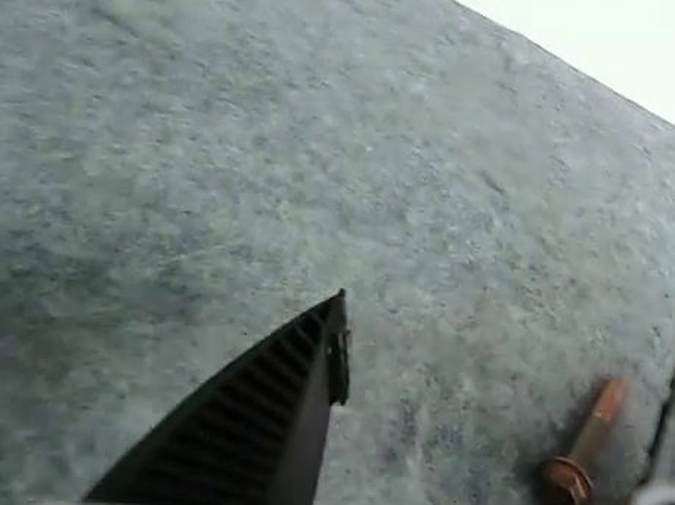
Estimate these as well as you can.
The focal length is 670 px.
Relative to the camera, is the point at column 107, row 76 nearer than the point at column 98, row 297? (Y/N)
N.
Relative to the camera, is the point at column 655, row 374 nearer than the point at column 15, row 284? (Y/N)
N.
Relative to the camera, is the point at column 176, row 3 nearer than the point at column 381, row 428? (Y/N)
N.
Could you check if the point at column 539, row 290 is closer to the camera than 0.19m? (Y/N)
N.
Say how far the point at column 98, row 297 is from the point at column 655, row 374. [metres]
0.244
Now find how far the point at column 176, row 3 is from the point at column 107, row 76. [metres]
0.063
